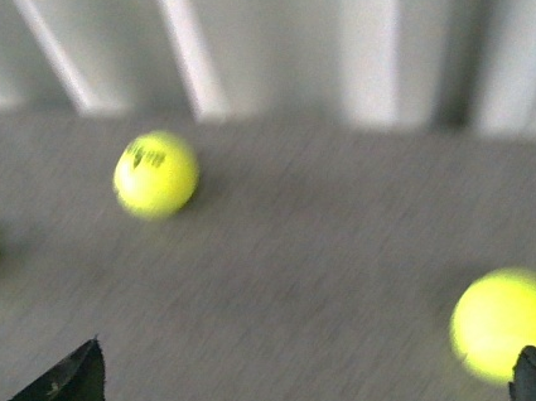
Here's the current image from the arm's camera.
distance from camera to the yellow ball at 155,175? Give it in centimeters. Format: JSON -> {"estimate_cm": 42.0}
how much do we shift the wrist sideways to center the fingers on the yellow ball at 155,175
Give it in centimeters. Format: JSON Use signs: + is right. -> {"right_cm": -9.5}
